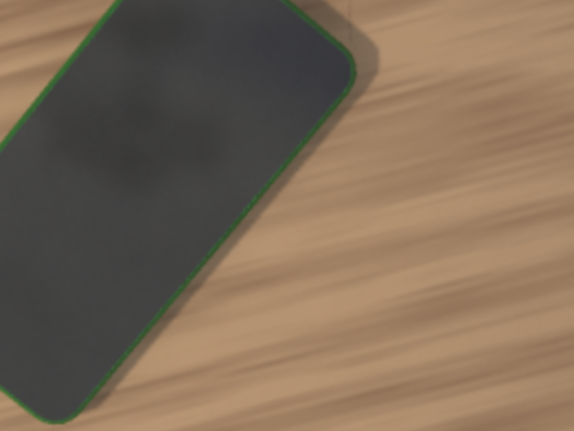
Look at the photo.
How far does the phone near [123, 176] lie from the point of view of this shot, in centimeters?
That's 36.5 centimeters.
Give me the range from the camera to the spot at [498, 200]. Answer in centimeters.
It's 38.9 centimeters away.
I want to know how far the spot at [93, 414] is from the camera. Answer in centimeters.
I'd estimate 38.6 centimeters.
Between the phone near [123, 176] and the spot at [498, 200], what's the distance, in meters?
My estimate is 0.124 meters.
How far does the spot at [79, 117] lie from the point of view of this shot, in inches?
14.2 inches, roughly.
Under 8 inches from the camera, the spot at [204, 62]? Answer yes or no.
no
